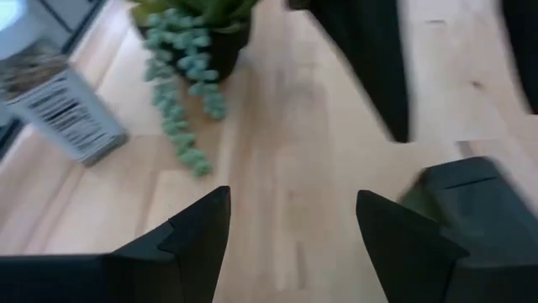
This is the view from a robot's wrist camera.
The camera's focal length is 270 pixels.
Find the left/right offset of the small green potted plant at pixel <195, 30> relative to the tips of the gripper.
A. 6.4 cm to the left
B. 6.4 cm to the right
A. 6.4 cm to the left
how far ahead along the gripper direction is the small green potted plant at pixel <195, 30>
A. 8.2 cm
B. 11.6 cm
C. 16.5 cm
D. 23.4 cm
B. 11.6 cm
